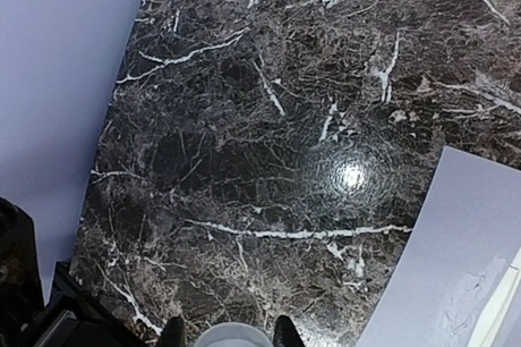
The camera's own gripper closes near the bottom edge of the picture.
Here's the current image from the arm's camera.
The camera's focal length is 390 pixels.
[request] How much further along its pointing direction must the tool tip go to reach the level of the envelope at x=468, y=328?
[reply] 83 millimeters.
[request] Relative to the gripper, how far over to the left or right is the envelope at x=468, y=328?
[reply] Maybe 181 millimeters right.
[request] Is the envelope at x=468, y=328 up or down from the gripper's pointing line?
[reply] Go down.
